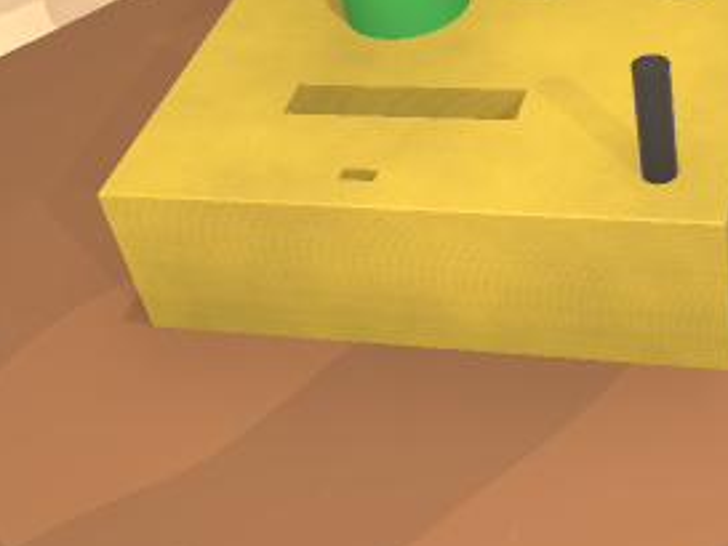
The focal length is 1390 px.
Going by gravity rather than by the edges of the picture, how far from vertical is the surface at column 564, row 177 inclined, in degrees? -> 90
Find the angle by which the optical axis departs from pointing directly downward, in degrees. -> 50
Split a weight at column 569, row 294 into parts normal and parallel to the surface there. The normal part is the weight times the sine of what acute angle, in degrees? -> 0
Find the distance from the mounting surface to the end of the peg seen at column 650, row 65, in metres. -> 0.03
